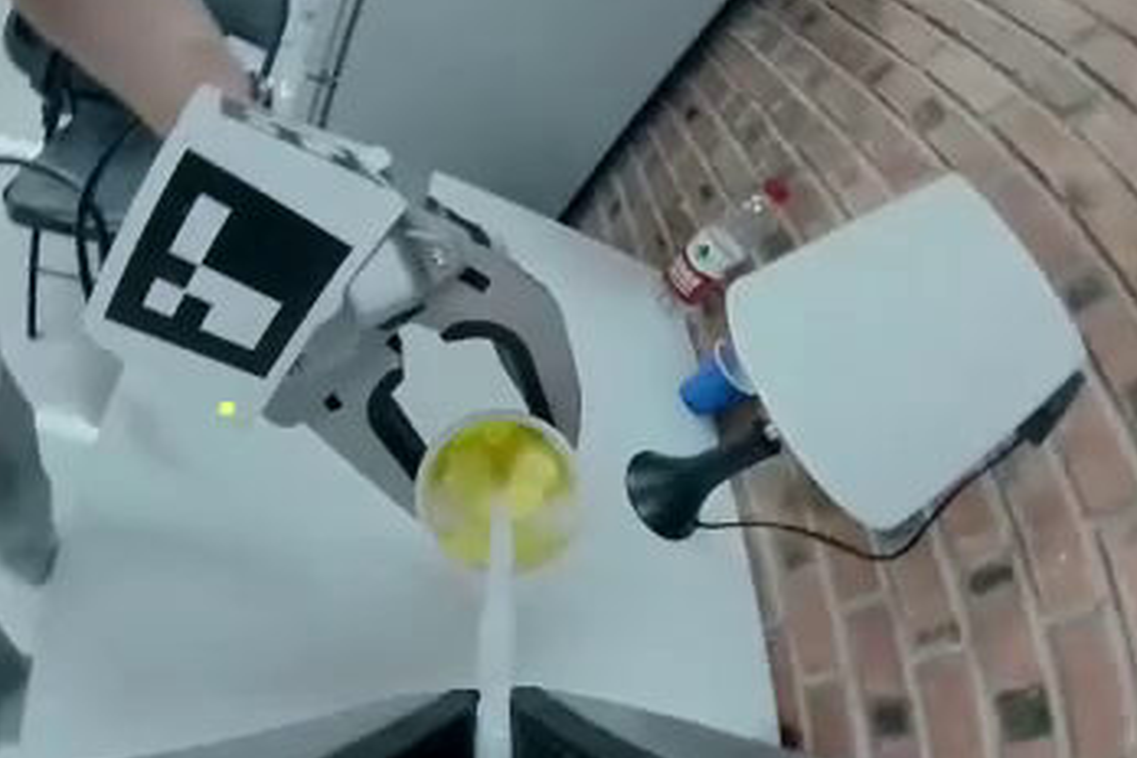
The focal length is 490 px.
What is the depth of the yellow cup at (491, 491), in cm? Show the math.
Physical size: about 6.9 cm
Edge pixels: (416, 491), (576, 491)
Size in the image = 576 - 416 = 160 px
Distance from the camera = focal length * physical size / size in the image = 490 * 6.9 / 160 = 21.1 cm
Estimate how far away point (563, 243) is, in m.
0.621
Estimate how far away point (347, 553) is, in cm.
32.3
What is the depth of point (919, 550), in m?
0.351
